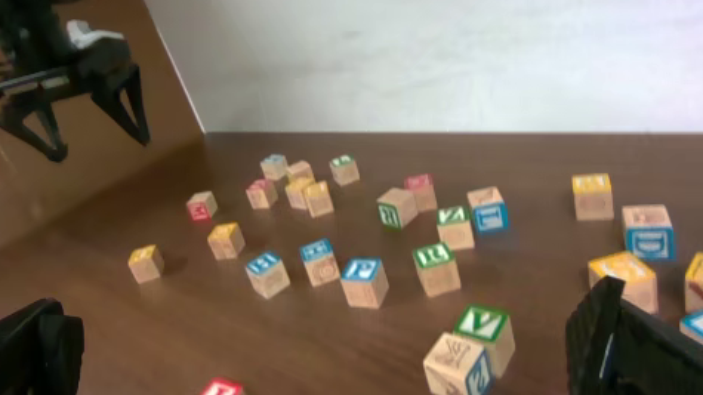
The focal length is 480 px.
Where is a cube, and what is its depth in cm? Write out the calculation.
Location: (459, 376)
Edges: (428, 354), (490, 386)
Apparent size = sqrt((490 - 428)**2 + (386 - 354)**2) = 70 px
Actual size ~ 4.4 cm
Distance = focal length * actual size / apparent size = 480 * 4.4 / 70 = 30.2 cm
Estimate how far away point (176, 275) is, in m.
0.586
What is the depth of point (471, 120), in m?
0.698
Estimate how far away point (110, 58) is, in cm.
46.6
